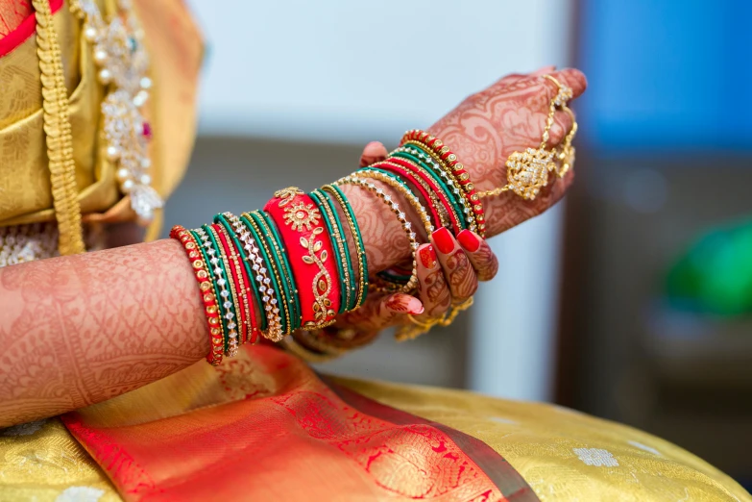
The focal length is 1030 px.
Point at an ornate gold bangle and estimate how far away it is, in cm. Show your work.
Position in the image: (269, 288)
Opposite edges: (249, 213), (283, 336)
Apparent size = sqrt((283 - 249)^2 + (336 - 213)^2) = 128 px
Physical size ≈ 6.0 cm
Depth = focal length * physical size / apparent size = 1030 * 6.0 / 128 = 48.3 cm
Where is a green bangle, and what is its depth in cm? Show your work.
Position in the image: (220, 284)
Opposite edges: (206, 225), (229, 350)
Apparent size = sqrt((229 - 206)^2 + (350 - 225)^2) = 127 px
Physical size ≈ 5.8 cm
Depth = focal length * physical size / apparent size = 1030 * 5.8 / 127 = 47.0 cm
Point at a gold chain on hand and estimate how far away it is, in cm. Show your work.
Position in the image: (537, 159)
Opposite edges: (516, 193), (571, 90)
Apparent size = sqrt((571 - 516)^2 + (193 - 90)^2) = 117 px
Physical size ≈ 6.0 cm
Depth = focal length * physical size / apparent size = 1030 * 6.0 / 117 = 52.8 cm
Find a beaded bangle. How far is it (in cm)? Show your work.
Position in the image: (204, 290)
Opposite edges: (181, 226), (221, 362)
Apparent size = sqrt((221 - 181)^2 + (362 - 226)^2) = 142 px
Physical size ≈ 6.4 cm
Depth = focal length * physical size / apparent size = 1030 * 6.4 / 142 = 46.4 cm
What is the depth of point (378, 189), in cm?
51.1
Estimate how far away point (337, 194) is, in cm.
50.5
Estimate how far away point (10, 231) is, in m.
0.53
